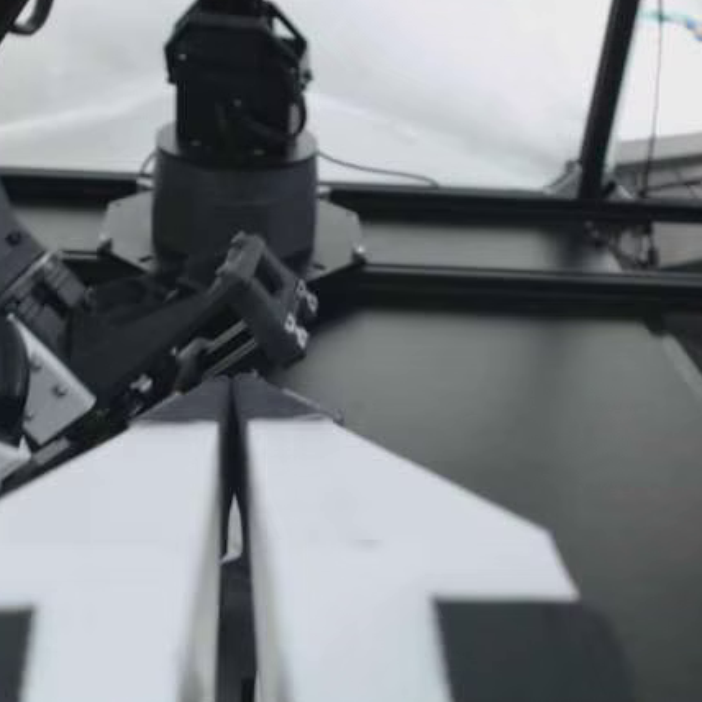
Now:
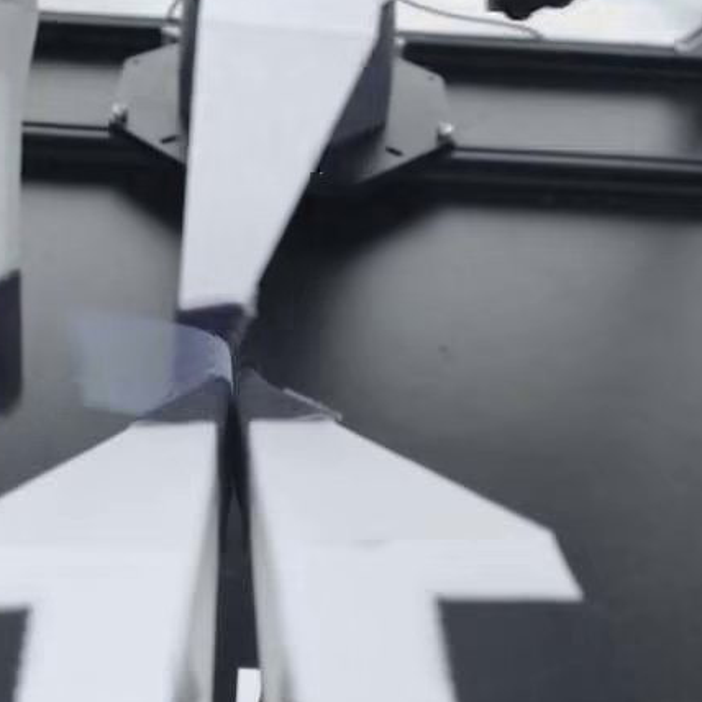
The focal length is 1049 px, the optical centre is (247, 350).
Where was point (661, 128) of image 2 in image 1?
[537, 251]
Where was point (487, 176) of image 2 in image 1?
[392, 285]
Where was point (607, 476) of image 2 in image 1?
[473, 484]
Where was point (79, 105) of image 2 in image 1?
[72, 238]
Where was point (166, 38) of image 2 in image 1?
[140, 187]
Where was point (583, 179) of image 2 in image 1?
[465, 286]
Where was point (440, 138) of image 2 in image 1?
[355, 256]
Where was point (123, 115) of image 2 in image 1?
[108, 242]
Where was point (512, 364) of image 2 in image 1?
[406, 413]
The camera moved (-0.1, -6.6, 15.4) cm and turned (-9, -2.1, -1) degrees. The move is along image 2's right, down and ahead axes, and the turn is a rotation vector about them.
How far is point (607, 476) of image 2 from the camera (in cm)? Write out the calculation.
Same point in image 1: (473, 484)
Lens distortion: small
Without the rotation = (473, 484) rotated by (9, 2.1, 1) degrees = (511, 323)
Disparity in y = 323 - 476 = -153 px
Pixels from centre = 323 - 350 = -27 px
Depth = (focal length * move down - pixels from centre * move ahead) / disparity = (1049 * (-6.6) - (-27) * 15.4) / (-153) = (-6923.4 - (-415.8)) / (-153) = -6507.6 / (-153) = 42.5 cm
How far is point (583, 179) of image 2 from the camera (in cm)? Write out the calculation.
Same point in image 1: (465, 286)
Lens distortion: small
Without the rotation = (465, 286) rotated by (9, 2.1, 1) degrees = (513, 121)
Disparity in x = 513 - 583 = -70 px
Pixels from centre = 513 - 247 = 266 px
Depth = (focal length * move right - pixels from centre * move ahead) / disparity = (1049 * (-0.1) - 266 * 15.4) / (-70) = (-104.9 - 4096.4) / (-70) = -4201.3 / (-70) = 60.0 cm
